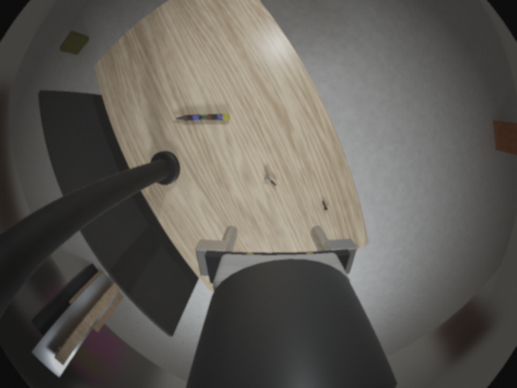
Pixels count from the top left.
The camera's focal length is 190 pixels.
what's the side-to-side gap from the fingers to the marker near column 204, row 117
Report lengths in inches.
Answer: I'd say 5.7 in to the left.
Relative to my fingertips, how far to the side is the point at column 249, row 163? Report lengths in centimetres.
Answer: 4.3 cm to the left, approximately.
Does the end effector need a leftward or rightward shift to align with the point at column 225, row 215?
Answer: Going by the photo, left.
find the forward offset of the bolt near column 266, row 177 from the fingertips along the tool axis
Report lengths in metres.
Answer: Looks like 0.288 m.
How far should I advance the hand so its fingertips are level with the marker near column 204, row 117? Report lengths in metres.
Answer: The marker near column 204, row 117: 0.291 m.
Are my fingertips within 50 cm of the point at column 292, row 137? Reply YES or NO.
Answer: YES
